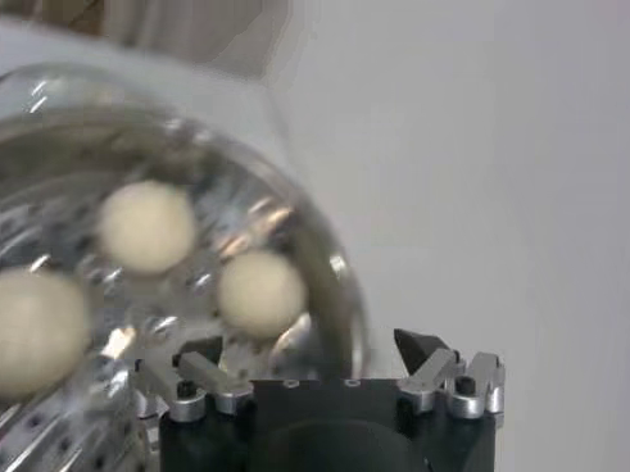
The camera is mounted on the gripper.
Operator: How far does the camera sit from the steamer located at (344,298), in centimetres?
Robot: approximately 34.6 cm
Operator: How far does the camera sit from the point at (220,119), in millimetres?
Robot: approximately 720 mm
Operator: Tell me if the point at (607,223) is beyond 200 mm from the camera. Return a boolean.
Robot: true
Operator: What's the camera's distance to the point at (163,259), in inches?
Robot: approximately 12.8 in
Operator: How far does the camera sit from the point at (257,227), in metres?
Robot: approximately 0.397 m
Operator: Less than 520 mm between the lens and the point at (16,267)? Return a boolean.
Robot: true
